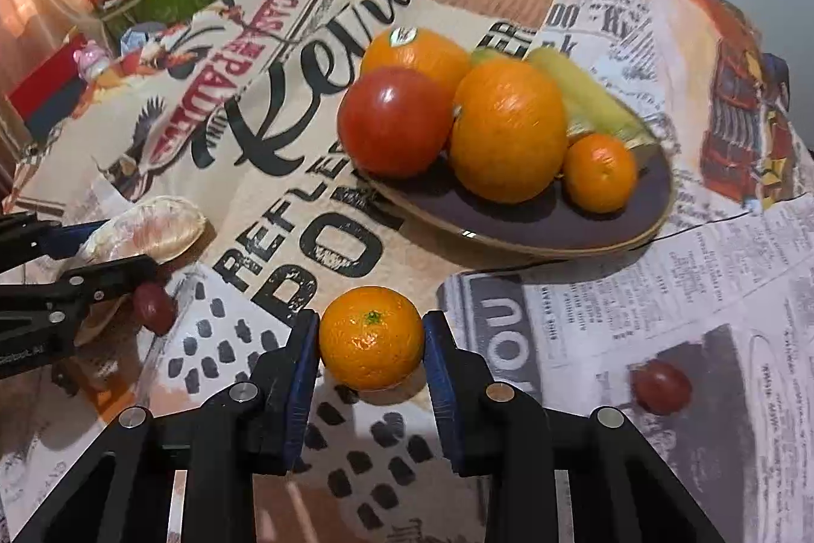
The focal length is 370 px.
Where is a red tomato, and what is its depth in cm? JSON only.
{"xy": [396, 114], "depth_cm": 13.8}
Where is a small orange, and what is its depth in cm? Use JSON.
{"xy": [600, 174], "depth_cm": 13.9}
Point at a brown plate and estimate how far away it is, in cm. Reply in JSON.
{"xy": [544, 225], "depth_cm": 15.2}
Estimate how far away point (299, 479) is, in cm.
11.0
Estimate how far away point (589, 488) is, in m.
0.051
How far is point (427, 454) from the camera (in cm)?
11.2
